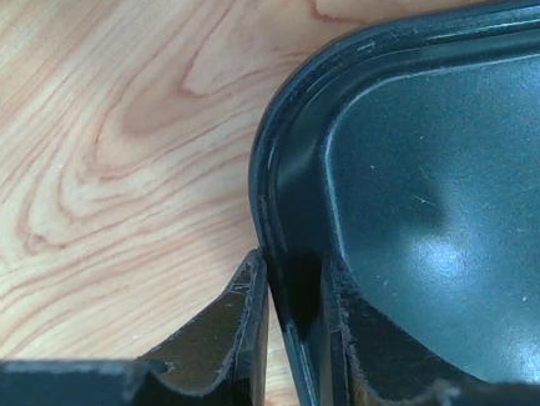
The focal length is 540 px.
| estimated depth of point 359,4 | 128 mm. |
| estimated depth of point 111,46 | 144 mm. |
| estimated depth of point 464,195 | 143 mm. |
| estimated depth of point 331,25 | 131 mm. |
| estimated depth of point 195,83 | 144 mm. |
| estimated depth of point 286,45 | 135 mm. |
